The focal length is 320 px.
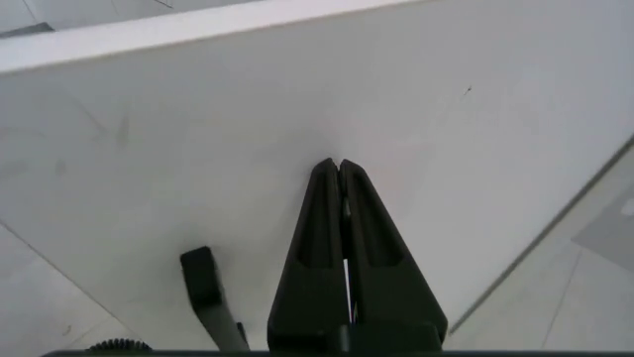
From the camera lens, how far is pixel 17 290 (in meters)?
0.785

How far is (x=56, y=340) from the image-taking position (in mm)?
736

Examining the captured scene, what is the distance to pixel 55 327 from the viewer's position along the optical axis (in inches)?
29.55

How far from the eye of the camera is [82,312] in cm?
77.0

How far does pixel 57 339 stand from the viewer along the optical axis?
737 mm
